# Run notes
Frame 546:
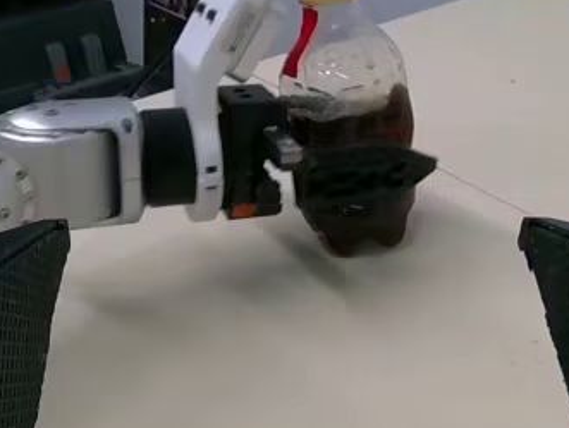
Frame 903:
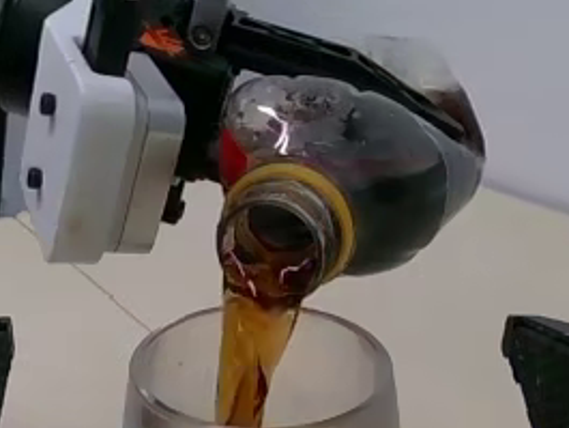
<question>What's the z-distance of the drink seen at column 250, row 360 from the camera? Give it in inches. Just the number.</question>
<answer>7.2</answer>
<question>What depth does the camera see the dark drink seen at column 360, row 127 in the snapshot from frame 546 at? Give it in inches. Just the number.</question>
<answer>13.5</answer>
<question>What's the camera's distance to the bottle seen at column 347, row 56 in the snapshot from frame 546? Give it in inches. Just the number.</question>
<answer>13.3</answer>
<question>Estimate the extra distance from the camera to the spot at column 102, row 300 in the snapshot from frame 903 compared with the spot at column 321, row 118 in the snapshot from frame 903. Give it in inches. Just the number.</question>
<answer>16.5</answer>
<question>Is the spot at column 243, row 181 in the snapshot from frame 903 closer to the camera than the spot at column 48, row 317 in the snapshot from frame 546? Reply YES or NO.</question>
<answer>NO</answer>
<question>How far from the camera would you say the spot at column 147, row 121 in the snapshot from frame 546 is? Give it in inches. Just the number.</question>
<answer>12.0</answer>
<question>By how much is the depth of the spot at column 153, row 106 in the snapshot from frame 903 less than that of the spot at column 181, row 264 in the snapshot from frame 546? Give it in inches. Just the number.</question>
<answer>7.5</answer>
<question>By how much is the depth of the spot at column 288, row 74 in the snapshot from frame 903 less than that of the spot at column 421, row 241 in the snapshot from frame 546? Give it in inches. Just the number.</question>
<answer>5.7</answer>
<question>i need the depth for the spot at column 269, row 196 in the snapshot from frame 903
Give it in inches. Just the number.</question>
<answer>6.5</answer>
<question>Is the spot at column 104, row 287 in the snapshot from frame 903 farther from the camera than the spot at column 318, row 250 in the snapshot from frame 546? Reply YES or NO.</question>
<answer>YES</answer>
